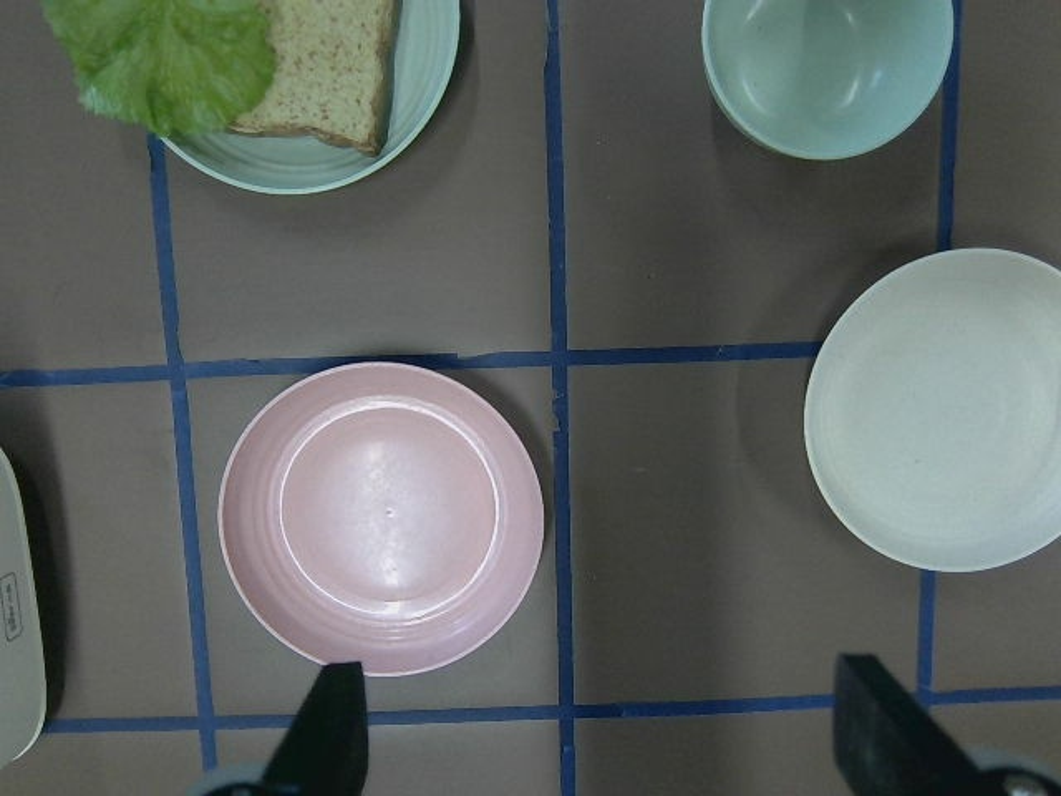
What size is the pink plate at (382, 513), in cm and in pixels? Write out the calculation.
Real size ≈ 20.7 cm
Edge pixels: (219, 519), (542, 519)
Apparent size = 542 - 219 = 323 px
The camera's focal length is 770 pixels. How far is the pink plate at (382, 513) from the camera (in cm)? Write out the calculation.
Distance from the camera = focal length · real size / apparent size = 770 · 20.7 / 323 = 49.3 cm
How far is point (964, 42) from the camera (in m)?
0.465
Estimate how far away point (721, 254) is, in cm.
48.0
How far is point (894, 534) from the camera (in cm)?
49.3
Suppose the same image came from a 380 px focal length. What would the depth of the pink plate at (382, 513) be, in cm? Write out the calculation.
Distance from the camera = focal length · real size / apparent size = 380 · 20.7 / 323 = 24.4 cm
